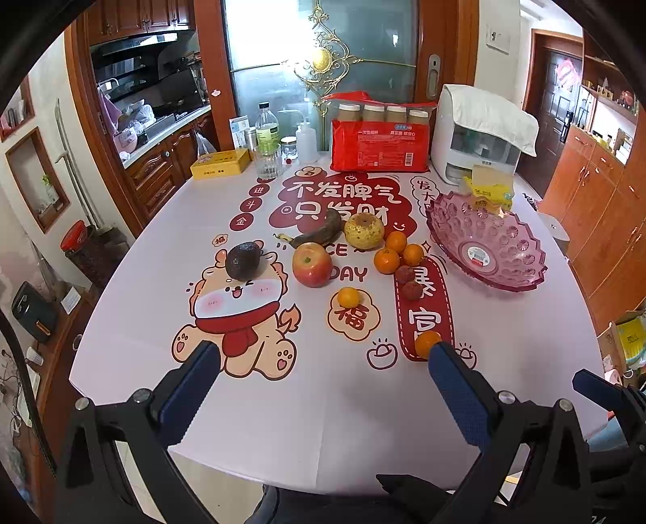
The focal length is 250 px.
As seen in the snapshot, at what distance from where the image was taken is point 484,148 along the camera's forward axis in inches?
20.01

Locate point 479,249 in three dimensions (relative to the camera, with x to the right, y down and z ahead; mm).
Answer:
(335, -52, 449)

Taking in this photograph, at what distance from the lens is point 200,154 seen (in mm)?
1696

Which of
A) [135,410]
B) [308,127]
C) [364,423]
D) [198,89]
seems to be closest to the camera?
[135,410]

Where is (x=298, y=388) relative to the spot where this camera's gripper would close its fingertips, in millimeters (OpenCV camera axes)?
(-30, 118, 175)

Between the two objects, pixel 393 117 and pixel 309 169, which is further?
pixel 309 169

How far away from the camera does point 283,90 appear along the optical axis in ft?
2.106

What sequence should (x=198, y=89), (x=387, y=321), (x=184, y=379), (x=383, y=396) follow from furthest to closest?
(x=198, y=89)
(x=387, y=321)
(x=383, y=396)
(x=184, y=379)

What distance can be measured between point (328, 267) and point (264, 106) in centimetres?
56.4

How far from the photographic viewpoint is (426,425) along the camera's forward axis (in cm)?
25.9

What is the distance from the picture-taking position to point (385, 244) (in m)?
0.438

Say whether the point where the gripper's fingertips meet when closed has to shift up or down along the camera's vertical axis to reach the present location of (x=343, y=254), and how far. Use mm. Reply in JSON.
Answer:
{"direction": "up", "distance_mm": 71}

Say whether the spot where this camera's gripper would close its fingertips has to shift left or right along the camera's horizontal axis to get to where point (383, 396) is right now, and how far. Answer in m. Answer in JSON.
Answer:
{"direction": "right", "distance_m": 0.082}

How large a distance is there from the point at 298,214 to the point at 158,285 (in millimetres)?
341

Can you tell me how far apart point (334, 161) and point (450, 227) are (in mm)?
368

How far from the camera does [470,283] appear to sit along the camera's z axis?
0.402m

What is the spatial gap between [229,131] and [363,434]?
932 mm

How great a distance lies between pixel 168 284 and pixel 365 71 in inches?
31.53

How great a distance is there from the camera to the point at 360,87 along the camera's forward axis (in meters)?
0.618

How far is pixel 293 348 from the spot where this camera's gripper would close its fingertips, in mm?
228

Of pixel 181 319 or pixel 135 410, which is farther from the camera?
pixel 181 319

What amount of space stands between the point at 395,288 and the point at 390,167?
41.1cm

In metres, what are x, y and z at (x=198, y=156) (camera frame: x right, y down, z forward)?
(-1.013, -0.961, 1.703)

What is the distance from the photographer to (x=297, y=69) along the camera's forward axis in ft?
1.907

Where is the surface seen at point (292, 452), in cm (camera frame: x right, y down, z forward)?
(-3.6, 22.2, 24.9)

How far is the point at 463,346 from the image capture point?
12.87 inches
